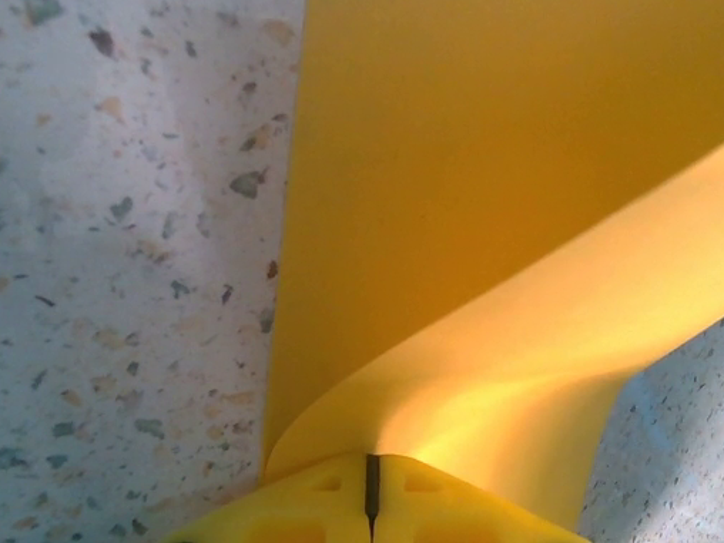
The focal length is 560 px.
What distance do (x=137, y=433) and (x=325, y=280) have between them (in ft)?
0.10

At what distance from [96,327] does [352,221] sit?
3.4 cm

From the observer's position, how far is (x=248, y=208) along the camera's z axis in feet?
0.22

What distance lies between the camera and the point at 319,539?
6.8 centimetres

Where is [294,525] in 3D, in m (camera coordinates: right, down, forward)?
(-0.008, 0.032, 0.069)

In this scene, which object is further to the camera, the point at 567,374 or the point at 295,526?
the point at 567,374

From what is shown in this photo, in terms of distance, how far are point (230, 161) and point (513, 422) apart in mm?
81

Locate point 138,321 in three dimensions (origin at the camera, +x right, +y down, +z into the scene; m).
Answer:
(-0.026, 0.006, 0.064)

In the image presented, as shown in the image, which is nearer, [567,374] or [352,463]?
[352,463]

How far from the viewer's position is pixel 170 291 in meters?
0.07

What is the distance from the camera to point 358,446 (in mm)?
90

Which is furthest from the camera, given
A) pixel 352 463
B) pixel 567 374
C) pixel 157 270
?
pixel 567 374

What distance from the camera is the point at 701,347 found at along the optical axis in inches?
6.42

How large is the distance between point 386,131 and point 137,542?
63 millimetres

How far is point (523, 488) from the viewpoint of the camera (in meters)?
0.13

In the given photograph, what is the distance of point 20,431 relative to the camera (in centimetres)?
6.0

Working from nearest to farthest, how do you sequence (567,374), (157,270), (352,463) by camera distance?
(157,270), (352,463), (567,374)

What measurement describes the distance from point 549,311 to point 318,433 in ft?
0.14

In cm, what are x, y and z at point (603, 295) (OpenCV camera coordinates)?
(4.2, 0.4, 9.7)

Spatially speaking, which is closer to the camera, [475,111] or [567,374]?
[475,111]

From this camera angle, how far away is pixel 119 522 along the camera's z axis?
0.07 meters

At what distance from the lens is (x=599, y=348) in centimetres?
11.6

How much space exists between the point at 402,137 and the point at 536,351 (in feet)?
0.17
